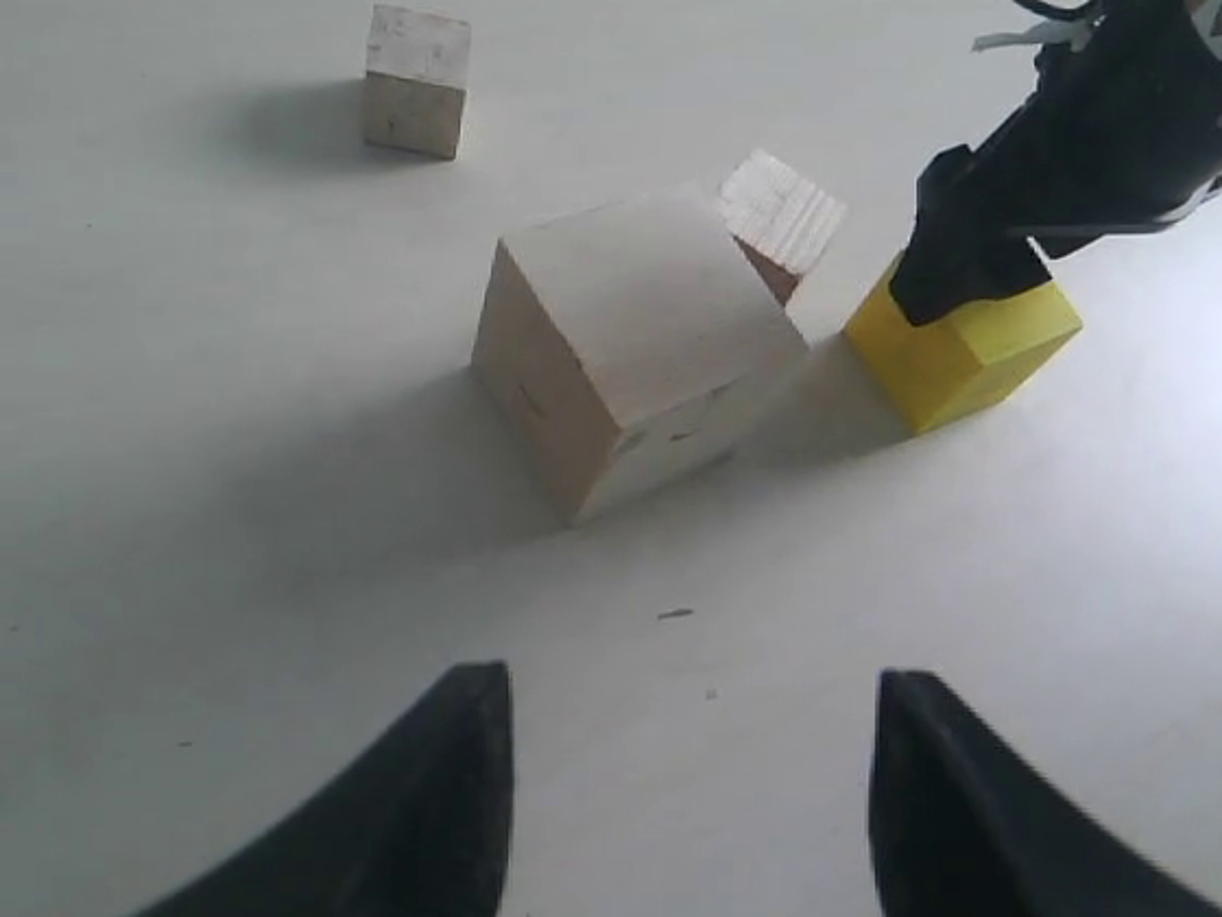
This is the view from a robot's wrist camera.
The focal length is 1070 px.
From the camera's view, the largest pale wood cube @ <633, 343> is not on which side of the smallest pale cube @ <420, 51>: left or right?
left
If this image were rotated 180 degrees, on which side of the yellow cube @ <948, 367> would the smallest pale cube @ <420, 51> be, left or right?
right
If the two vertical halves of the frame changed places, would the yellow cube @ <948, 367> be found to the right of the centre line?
no
